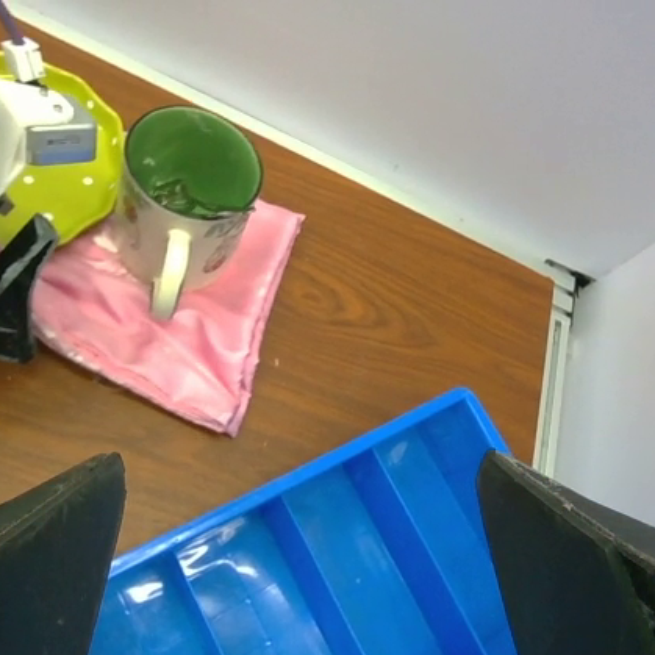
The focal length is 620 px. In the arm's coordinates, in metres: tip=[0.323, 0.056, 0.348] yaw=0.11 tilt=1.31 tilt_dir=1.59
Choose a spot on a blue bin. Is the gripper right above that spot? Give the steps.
Blue bin: pixel (325, 613)
Where the gripper would land: (158, 587)
Gap right in the picture ≈ 0.116 m
Gap up in the picture ≈ -0.017 m
Picture right, in the arm's axes = (cos(yaw), sin(yaw)) = (cos(0.11), sin(0.11)) = (0.994, 0.110)
Picture up, in the arm's axes = (-sin(yaw), cos(yaw)) = (-0.110, 0.994)
Move = gap right × picture right + gap up × picture up = 0.116 × (0.994, 0.110) + (-0.017) × (-0.110, 0.994) = (0.117, -0.004) m
New position = tip + move = (0.323, 0.056) + (0.117, -0.004) = (0.440, 0.052) m
Length of the move = √(0.117² + (-0.004)²) = 0.117 m
Lined up (within 0.02 m)? 0.117 ≥ 0.02, so no
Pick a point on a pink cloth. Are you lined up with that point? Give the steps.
Pink cloth: pixel (193, 363)
Where the gripper would land: (158, 587)
Gap right in the picture ≈ 0.010 m
Gap up in the picture ≈ 0.172 m
Picture right, in the arm's axes = (cos(yaw), sin(yaw)) = (cos(0.11), sin(0.11)) = (0.994, 0.110)
Picture up, in the arm's axes = (-sin(yaw), cos(yaw)) = (-0.110, 0.994)
Move = gap right × picture right + gap up × picture up = 0.010 × (0.994, 0.110) + 0.172 × (-0.110, 0.994) = (-0.009, 0.172) m
New position = tip + move = (0.323, 0.056) + (-0.009, 0.172) = (0.314, 0.228) m
Length of the move = √((-0.009)² + 0.172²) = 0.172 m
Lined up (within 0.02 m)? 0.172 ≥ 0.02, so no
